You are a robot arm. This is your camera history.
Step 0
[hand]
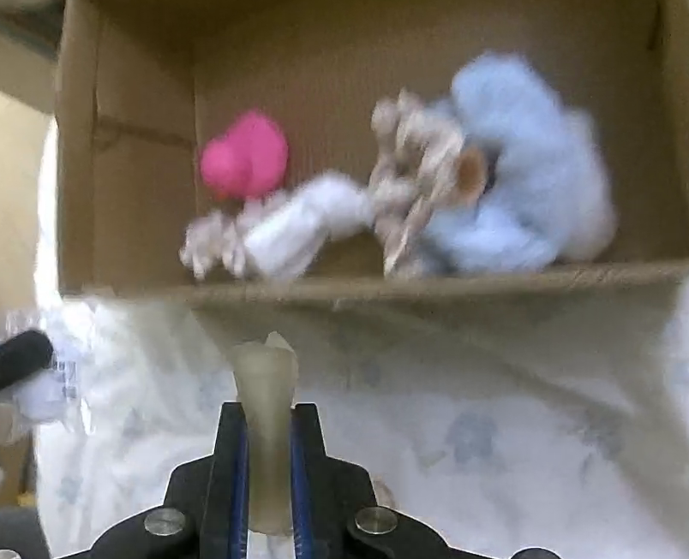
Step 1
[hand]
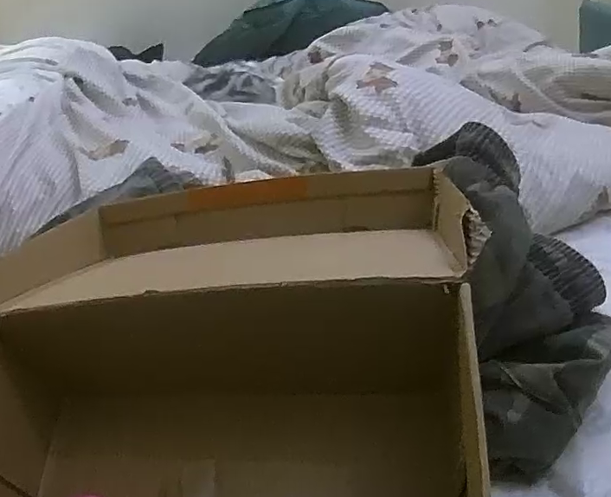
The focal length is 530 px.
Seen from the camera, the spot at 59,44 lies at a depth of 115.1 cm.
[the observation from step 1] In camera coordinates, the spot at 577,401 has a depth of 28.7 cm.
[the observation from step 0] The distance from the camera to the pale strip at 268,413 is 12.5 cm.
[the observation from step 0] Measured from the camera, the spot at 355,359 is 24.8 cm away.
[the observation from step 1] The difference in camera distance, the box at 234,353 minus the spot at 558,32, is -130.2 cm.
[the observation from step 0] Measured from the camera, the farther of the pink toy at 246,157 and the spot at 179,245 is the spot at 179,245.
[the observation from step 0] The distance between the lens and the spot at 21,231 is 143.9 cm.
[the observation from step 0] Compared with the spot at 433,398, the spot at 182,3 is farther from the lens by 5.1 cm.
